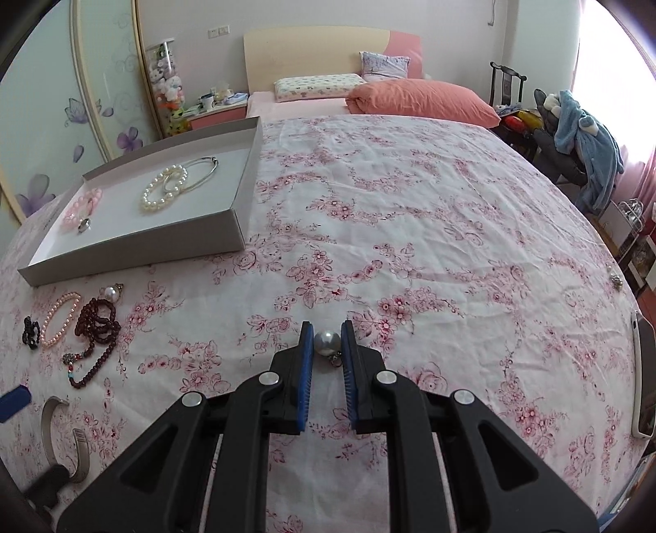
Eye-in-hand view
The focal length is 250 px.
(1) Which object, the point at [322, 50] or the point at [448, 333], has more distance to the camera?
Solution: the point at [322, 50]
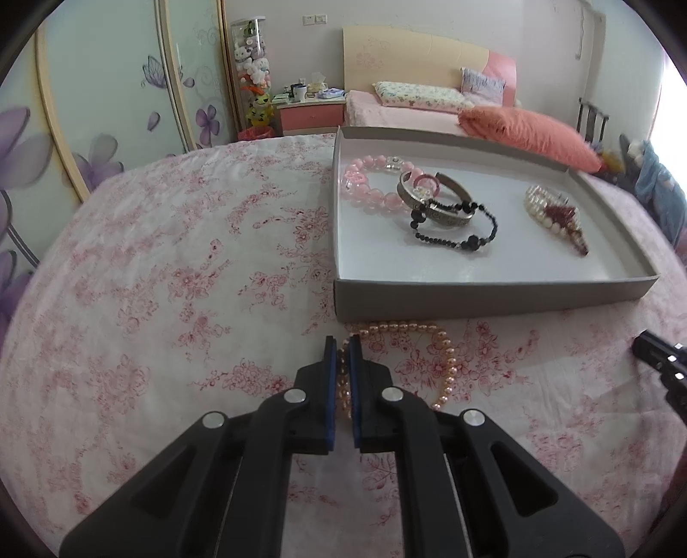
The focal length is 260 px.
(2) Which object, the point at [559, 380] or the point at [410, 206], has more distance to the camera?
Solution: the point at [410, 206]
